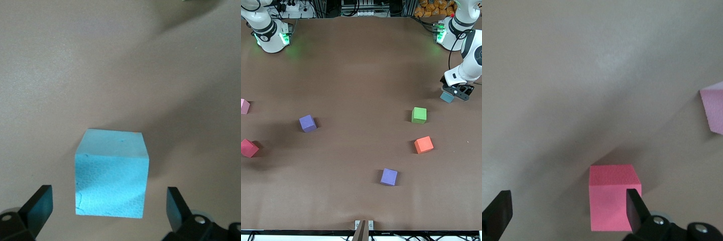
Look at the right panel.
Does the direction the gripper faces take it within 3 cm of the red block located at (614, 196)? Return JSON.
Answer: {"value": false}
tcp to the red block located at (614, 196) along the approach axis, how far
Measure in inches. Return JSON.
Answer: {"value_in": 1.8}
